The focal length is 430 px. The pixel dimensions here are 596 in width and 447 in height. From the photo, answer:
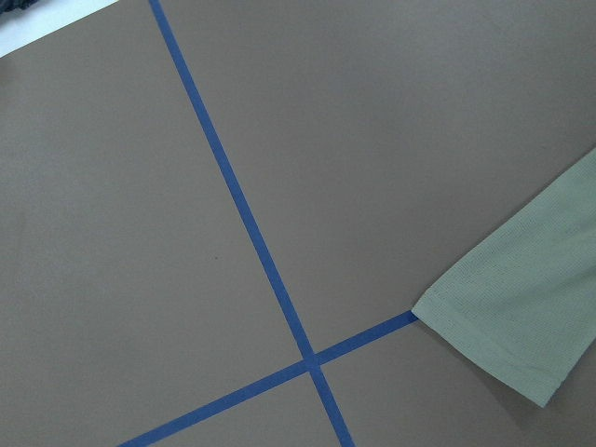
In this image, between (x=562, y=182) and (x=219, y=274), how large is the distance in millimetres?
299

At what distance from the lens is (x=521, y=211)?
0.36 meters

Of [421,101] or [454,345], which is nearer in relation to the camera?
[454,345]

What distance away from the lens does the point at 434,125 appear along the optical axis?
1.255ft

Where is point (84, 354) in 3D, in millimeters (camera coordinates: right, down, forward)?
(-183, 109, 369)

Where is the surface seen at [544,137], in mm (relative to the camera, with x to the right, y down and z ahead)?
(212, -76, 372)

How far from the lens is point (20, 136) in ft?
1.36

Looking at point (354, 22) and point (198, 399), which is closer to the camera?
point (198, 399)

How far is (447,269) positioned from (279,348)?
0.501ft

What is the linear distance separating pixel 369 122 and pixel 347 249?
116mm

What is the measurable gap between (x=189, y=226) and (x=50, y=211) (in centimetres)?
13.3

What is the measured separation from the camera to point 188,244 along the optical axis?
380 mm

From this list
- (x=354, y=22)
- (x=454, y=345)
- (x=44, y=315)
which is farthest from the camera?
(x=354, y=22)

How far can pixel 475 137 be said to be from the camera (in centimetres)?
37.7

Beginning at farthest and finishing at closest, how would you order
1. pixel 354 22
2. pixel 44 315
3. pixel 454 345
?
1. pixel 354 22
2. pixel 44 315
3. pixel 454 345

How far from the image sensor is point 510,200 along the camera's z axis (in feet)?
1.20

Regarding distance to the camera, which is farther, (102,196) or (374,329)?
(102,196)

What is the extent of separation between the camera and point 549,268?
1.144 ft

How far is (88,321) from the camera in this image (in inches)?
14.72

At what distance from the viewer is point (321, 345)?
1.161 ft

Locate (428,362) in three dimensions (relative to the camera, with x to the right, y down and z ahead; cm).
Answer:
(10.4, 10.9, 34.4)

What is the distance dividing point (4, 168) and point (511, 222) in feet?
1.51

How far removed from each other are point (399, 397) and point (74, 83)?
41.2 centimetres
